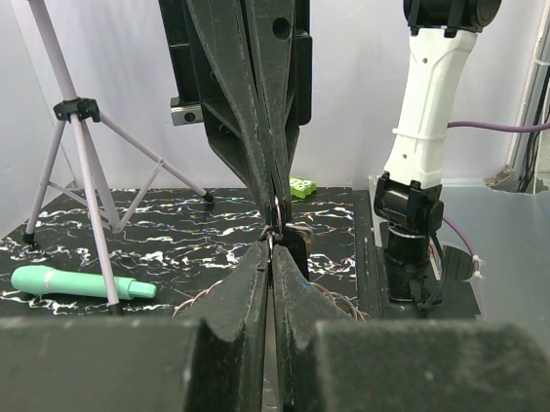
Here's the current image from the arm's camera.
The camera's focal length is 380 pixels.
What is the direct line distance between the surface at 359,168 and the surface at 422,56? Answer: ~0.413 m
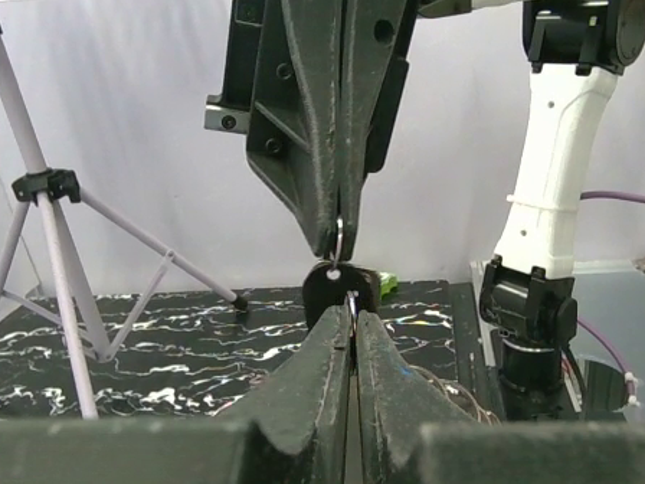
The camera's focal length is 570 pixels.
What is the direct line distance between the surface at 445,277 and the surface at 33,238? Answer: ~0.697 m
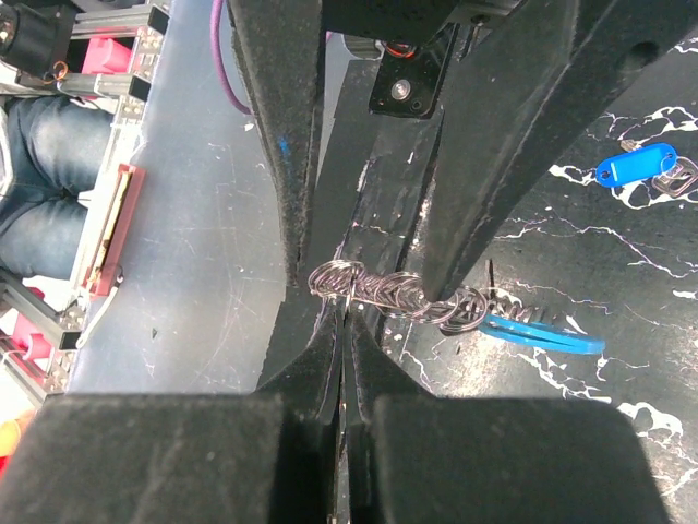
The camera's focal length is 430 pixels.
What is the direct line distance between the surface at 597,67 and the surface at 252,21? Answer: ~0.065 m
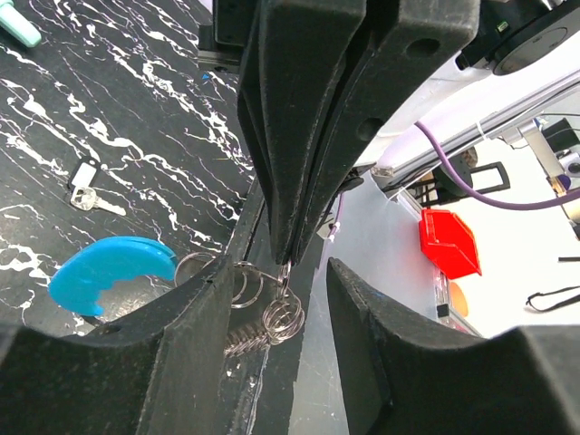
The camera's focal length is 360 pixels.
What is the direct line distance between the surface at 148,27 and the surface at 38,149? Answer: ~0.286 m
